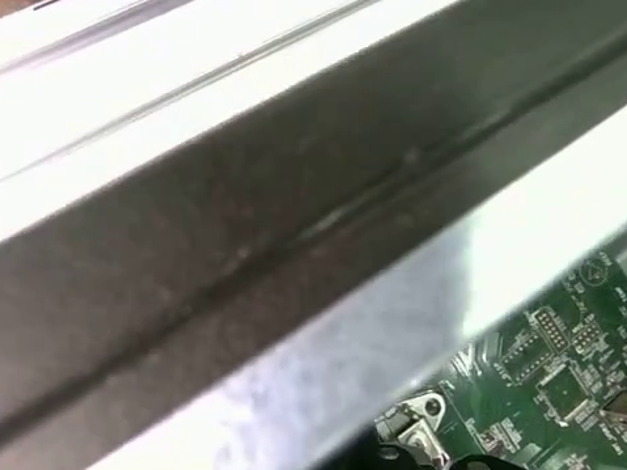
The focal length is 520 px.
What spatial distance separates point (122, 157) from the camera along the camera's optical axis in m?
0.20

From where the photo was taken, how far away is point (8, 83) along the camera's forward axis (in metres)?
0.19

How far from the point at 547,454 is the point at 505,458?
15 millimetres

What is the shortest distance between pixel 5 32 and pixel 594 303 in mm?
250

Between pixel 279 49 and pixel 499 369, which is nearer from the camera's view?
pixel 499 369

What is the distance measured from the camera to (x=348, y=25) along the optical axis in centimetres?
22.4

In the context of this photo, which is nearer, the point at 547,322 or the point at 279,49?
the point at 547,322

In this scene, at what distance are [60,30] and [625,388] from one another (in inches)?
10.10

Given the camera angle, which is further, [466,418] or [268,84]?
[268,84]

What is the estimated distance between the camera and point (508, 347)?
0.19 m

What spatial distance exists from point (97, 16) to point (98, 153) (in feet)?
0.19

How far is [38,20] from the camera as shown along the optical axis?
198 millimetres

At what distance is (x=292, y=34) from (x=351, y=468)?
173 mm

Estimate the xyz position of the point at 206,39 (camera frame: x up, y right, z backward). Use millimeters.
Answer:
(80, -44, -210)

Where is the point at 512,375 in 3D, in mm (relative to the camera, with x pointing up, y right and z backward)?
(-50, 72, -188)

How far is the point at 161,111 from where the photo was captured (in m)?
0.20

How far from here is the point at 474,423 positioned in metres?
0.18

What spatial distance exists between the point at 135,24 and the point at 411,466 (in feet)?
0.62

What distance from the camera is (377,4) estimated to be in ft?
0.75

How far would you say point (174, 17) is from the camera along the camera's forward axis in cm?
21.0

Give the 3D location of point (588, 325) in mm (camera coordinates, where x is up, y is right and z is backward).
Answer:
(-34, 104, -198)
